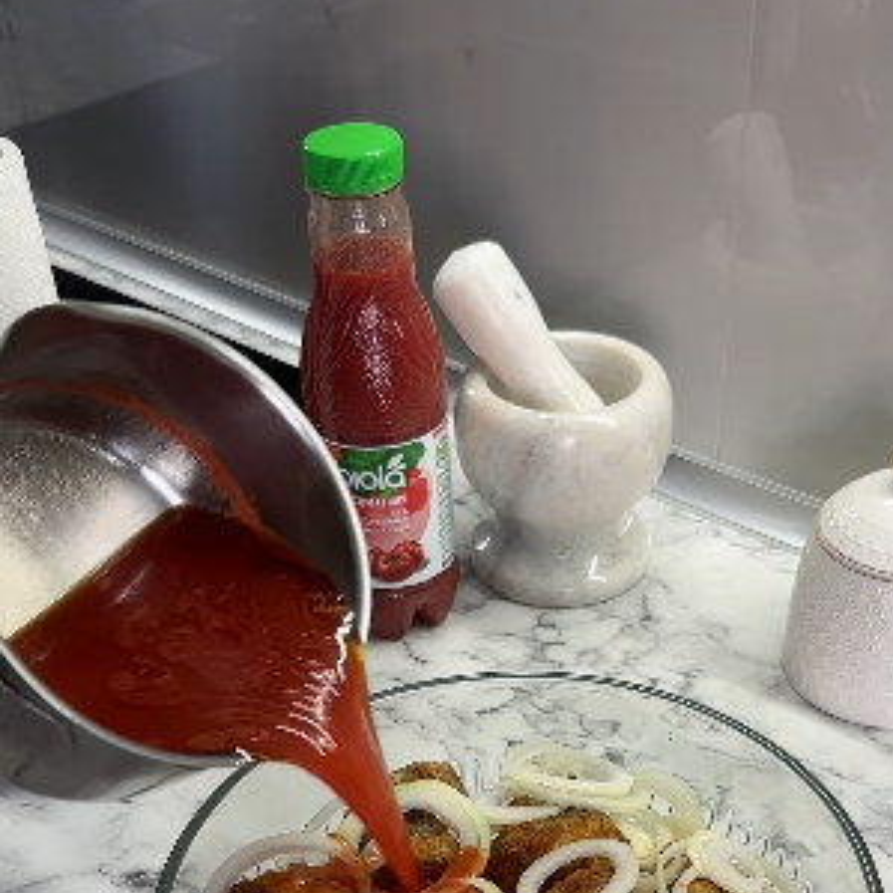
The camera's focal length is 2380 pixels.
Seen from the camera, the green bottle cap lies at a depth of 38 inches.
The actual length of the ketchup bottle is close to 8 inches.
